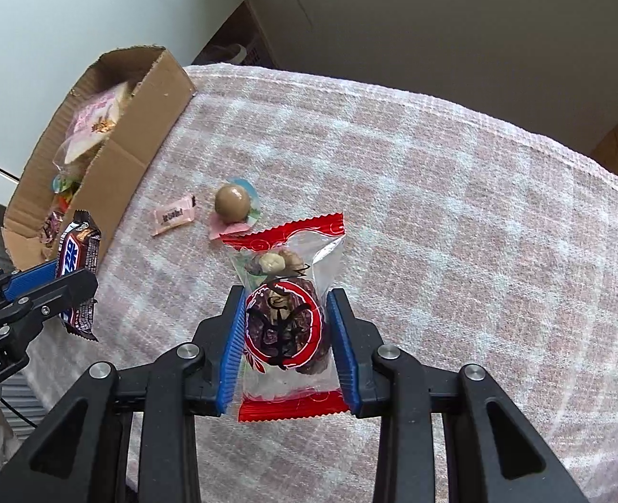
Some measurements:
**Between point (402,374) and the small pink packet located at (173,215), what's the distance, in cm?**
~20.6 centimeters.

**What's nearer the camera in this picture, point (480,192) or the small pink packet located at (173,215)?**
Point (480,192).

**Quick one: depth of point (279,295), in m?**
~0.103 meters.

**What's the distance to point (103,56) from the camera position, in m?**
~0.234 meters.

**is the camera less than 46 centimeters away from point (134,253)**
Yes.

